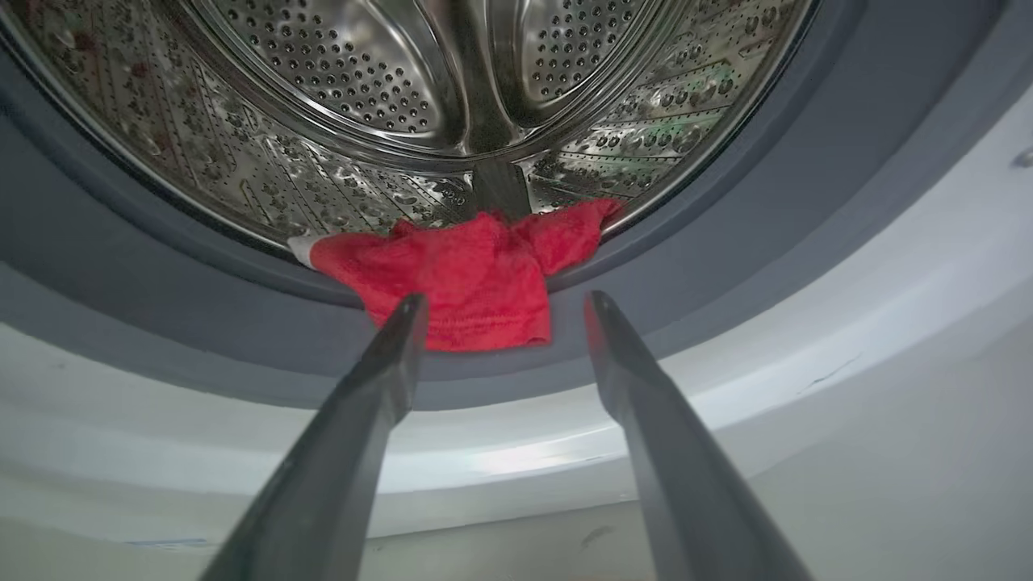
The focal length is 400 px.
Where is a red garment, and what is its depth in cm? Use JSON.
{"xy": [478, 265], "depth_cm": 20.6}
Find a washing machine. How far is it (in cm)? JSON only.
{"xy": [797, 130], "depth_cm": 15.5}
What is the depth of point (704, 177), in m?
0.200
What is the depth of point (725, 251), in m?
0.180
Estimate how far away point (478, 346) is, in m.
0.212
